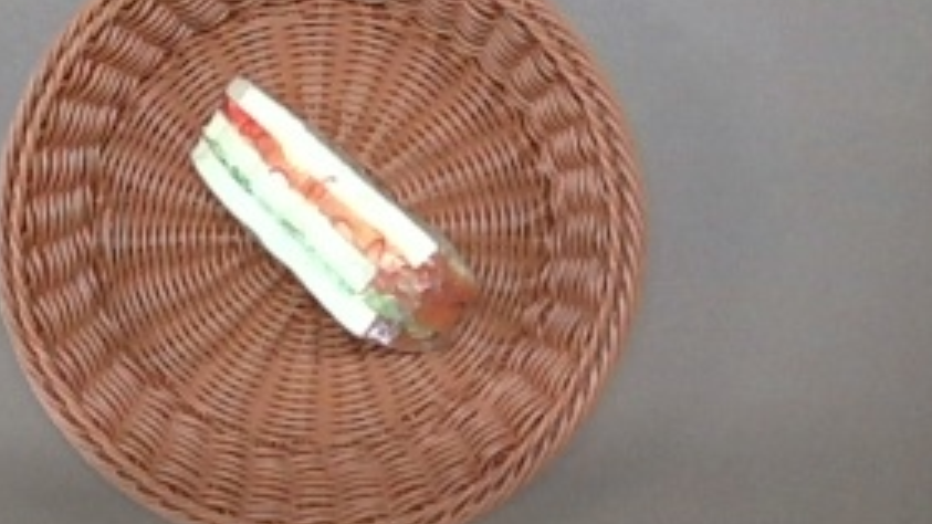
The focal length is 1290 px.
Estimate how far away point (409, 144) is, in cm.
61.8
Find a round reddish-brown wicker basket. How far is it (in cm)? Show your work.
Location: (174, 346)
Endpoints: (30, 85), (606, 373)
Span in pixels = sqrt((606 - 30)**2 + (373 - 85)**2) = 644 px
Physical span ~ 29.0 cm
Distance = focal length * physical span / span in pixels = 1290 * 29.0 / 644 = 58.1 cm
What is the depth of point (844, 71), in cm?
62.5
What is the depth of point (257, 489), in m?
0.61
